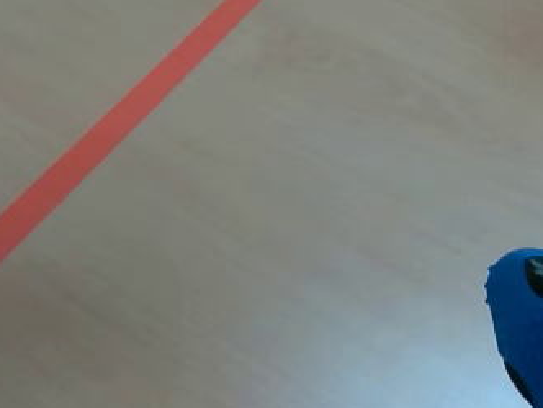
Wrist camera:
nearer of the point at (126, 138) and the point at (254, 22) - The point at (126, 138)
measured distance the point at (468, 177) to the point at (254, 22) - 7 inches
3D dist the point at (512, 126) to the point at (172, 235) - 9 inches
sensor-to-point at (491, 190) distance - 15 inches
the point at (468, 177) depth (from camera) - 15 inches
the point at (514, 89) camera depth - 17 inches
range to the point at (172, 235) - 14 inches
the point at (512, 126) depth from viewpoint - 16 inches
